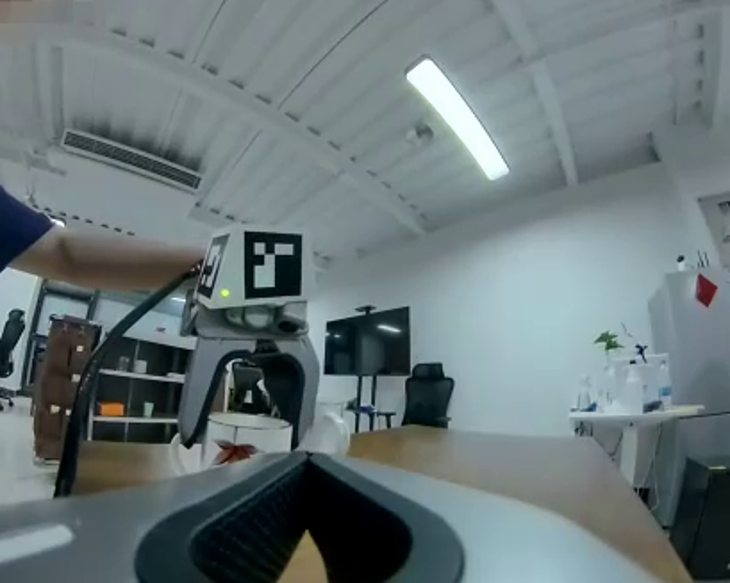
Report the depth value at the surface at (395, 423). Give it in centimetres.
The depth is 280.0cm.
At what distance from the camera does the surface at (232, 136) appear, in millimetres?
2171mm.
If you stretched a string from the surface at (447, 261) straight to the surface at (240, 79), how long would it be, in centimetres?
269.2cm
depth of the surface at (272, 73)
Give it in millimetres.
Close to 1676mm.
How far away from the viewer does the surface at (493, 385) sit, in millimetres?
Roughly 2398mm from the viewpoint.
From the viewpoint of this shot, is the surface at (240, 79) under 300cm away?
Yes.
